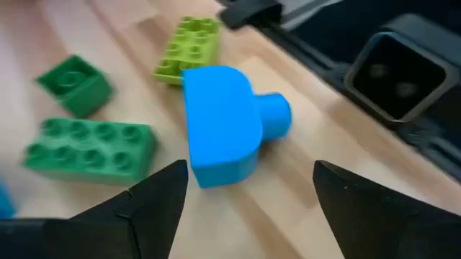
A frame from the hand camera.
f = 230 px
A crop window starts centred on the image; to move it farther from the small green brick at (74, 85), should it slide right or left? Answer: right
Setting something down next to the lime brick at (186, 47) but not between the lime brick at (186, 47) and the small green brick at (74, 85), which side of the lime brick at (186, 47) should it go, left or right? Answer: right
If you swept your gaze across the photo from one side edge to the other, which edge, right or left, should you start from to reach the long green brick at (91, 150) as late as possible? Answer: right
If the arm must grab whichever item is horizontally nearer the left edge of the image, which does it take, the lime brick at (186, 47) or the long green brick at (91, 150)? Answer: the long green brick
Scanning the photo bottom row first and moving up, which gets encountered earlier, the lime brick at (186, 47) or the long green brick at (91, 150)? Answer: the long green brick
